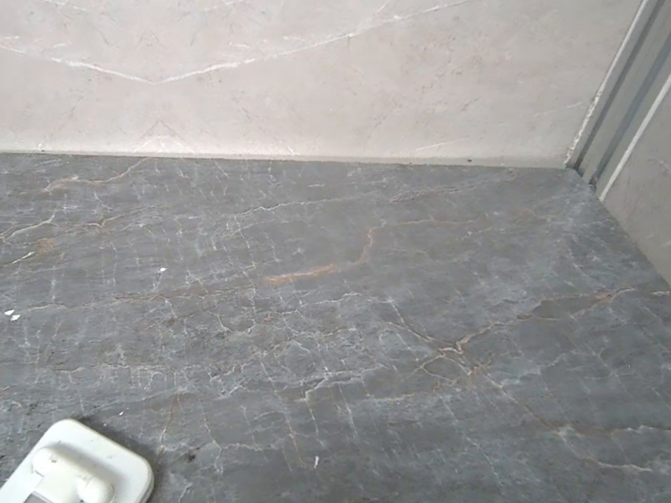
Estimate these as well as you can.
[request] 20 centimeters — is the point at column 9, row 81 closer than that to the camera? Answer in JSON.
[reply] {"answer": false}
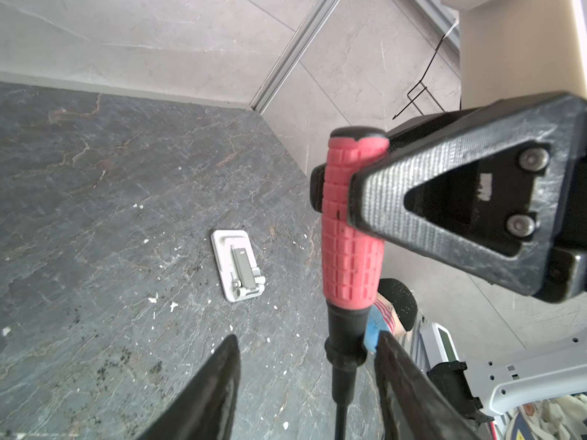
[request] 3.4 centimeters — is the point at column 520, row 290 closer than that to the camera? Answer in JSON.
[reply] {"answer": false}
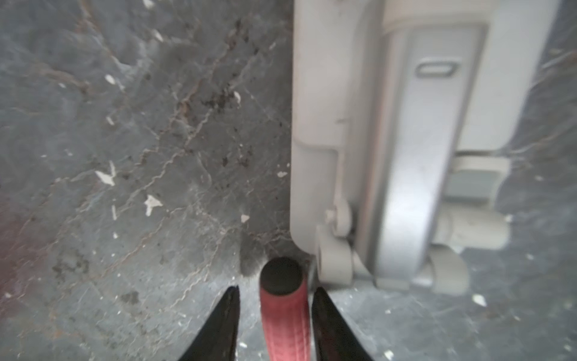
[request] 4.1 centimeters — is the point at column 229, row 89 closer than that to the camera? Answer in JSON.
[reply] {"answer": false}
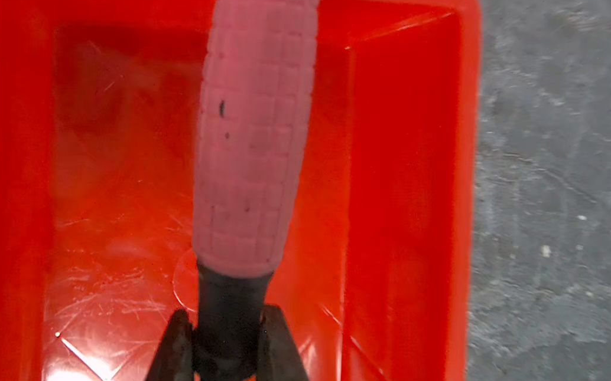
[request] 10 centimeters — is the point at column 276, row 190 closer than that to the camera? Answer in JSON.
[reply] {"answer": true}
